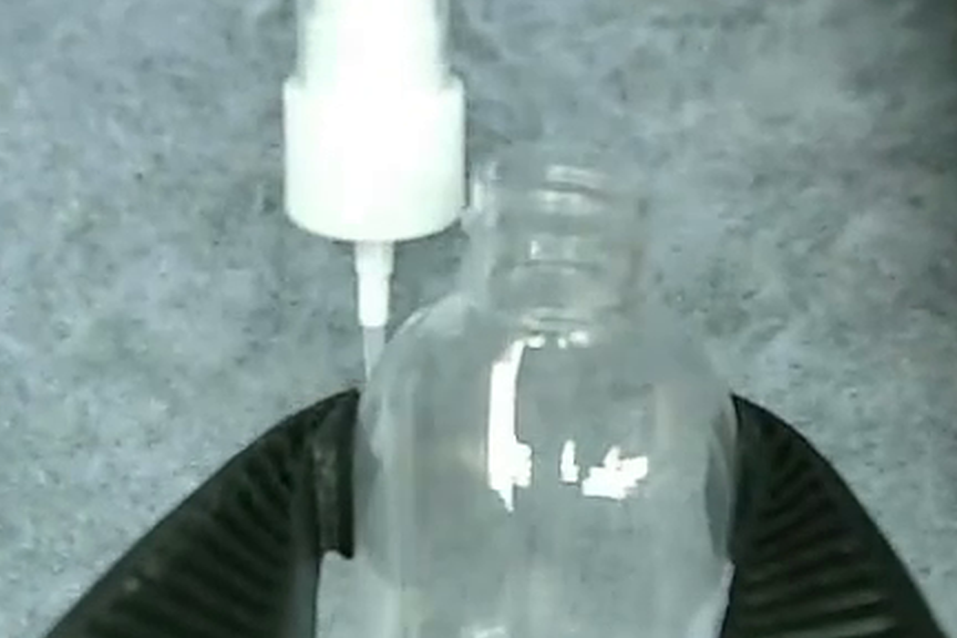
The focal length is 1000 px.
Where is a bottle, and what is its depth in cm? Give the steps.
Location: (546, 453)
Opposite edges: (357, 461), (734, 461)
Size in the image = 734 - 357 = 377 px
Real size ~ 4.2 cm
Depth = focal length * real size / size in the image = 1000 * 4.2 / 377 = 11.1 cm
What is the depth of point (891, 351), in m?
0.149
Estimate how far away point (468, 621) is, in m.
0.110
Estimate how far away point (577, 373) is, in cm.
10.9
